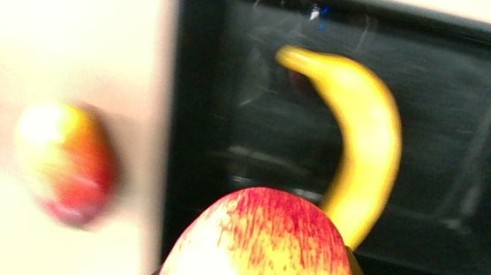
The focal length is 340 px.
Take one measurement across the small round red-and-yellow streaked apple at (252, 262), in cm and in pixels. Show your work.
Actual size ≈ 5.8 cm
Opposite edges: (165, 262), (347, 262)
Size in the image = 347 - 165 = 182 px
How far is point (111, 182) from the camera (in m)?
0.312
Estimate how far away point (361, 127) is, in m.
0.258
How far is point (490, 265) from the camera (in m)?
0.327
